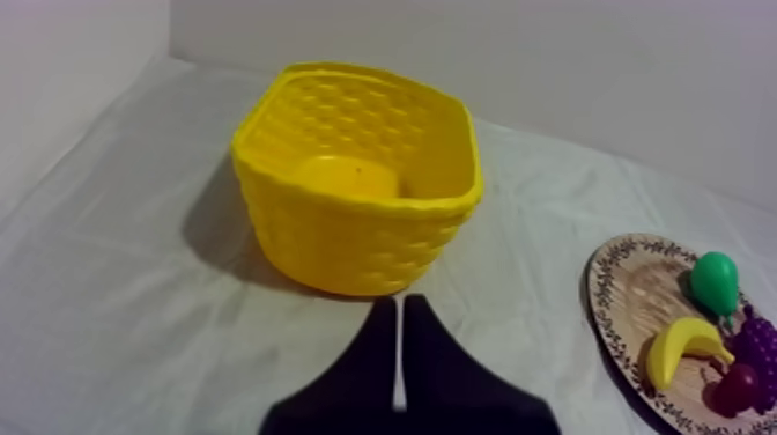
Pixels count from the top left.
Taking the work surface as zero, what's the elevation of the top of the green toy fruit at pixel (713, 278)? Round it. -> 6 cm.
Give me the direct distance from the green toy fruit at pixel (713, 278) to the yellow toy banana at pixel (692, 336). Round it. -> 12 cm.
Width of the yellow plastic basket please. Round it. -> 17 cm.
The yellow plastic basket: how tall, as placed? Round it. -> 11 cm.
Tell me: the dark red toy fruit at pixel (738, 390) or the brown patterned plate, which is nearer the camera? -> The dark red toy fruit.
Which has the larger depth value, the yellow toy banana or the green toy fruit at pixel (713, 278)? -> The green toy fruit.
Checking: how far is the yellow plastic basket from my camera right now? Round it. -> 49 cm.
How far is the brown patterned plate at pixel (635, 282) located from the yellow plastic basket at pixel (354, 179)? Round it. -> 35 cm.
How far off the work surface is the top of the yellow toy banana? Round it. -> 4 cm.
